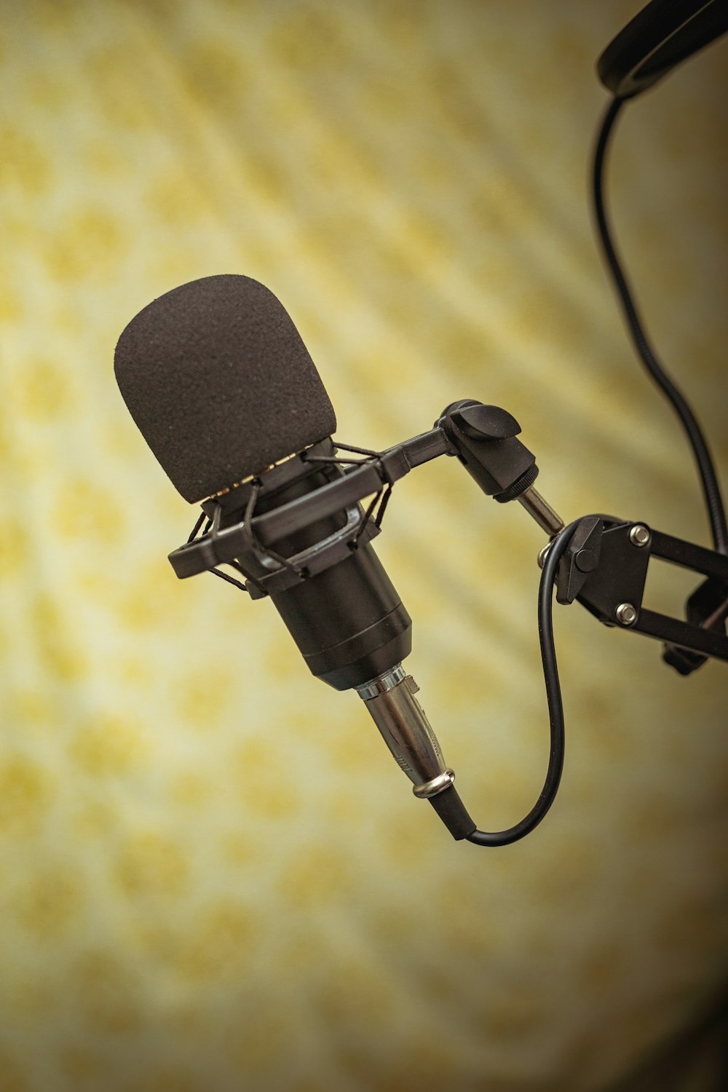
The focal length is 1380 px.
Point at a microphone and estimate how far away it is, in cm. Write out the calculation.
Pixel: (290, 488)
Edges: (172, 292), (464, 833)
Size in the image = √((464 - 172)² + (833 - 292)²) = 615 px
True size ≈ 23.7 cm
Depth = focal length × true size / size in the image = 1380 × 23.7 / 615 = 53.2 cm
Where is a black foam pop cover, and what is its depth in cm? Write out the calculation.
Pixel: (220, 384)
Edges: (165, 294), (270, 464)
Size in the image = √((270 - 165)² + (464 - 294)²) = 200 px
True size ≈ 7.7 cm
Depth = focal length × true size / size in the image = 1380 × 7.7 / 200 = 53.1 cm
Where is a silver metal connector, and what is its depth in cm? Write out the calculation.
Pixel: (407, 731)
Edges: (378, 676), (437, 792)
Size in the image = √((437 - 378)² + (792 - 676)²) = 130 px
True size ≈ 5.2 cm
Depth = focal length × true size / size in the image = 1380 × 5.2 / 130 = 55.2 cm
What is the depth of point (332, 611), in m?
0.543
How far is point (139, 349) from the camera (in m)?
0.532
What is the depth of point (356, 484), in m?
0.505
